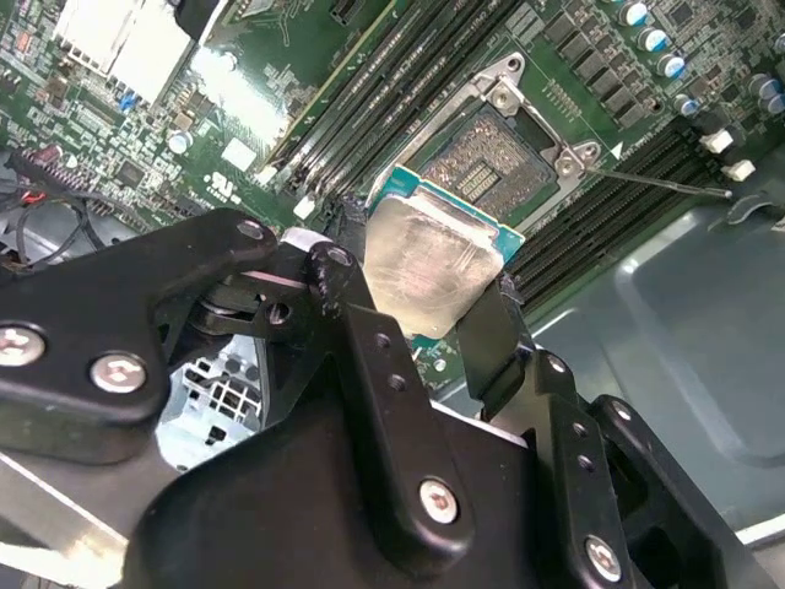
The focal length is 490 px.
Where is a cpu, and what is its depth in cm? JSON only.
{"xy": [432, 260], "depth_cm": 14.3}
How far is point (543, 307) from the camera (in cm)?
28.1
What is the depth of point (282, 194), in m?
0.245
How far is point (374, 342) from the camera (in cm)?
8.5
